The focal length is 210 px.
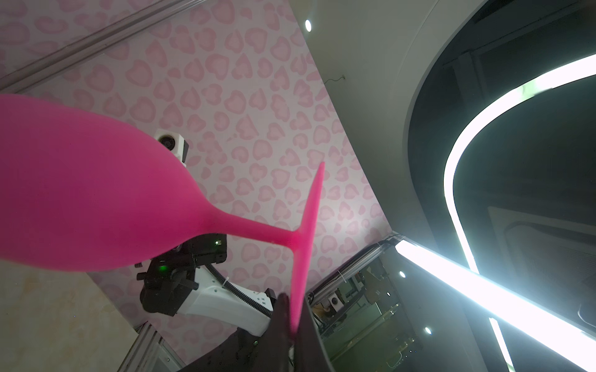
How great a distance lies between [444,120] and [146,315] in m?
2.63

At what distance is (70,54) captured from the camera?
1.764 feet

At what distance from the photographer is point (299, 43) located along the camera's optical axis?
28.46 inches

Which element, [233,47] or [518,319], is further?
[233,47]

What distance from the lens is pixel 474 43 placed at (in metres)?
1.64

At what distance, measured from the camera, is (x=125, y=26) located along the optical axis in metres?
0.56

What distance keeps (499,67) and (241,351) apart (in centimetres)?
232.2

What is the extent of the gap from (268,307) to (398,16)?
194.9cm

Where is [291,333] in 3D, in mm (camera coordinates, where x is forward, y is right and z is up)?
(72, -2, -48)

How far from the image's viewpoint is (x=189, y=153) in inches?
26.58

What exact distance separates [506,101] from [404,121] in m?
0.80

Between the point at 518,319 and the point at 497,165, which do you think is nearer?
the point at 518,319

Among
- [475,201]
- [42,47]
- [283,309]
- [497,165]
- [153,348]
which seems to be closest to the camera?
[283,309]

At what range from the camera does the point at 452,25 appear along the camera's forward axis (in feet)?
4.34

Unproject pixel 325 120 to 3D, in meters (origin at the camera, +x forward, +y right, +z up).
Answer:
(0.789, 0.101, 0.230)

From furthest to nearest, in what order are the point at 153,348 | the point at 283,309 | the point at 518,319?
the point at 153,348 → the point at 518,319 → the point at 283,309

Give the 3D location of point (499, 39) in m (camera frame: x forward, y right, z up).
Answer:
(1.513, 1.404, 0.957)

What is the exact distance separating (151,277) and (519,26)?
225.1 centimetres

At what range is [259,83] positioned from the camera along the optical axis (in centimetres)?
70.7

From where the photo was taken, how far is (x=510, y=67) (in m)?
1.58

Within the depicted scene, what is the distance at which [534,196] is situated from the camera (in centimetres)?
160.0

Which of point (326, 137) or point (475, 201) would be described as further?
point (475, 201)

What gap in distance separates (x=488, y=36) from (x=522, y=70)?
32.1cm
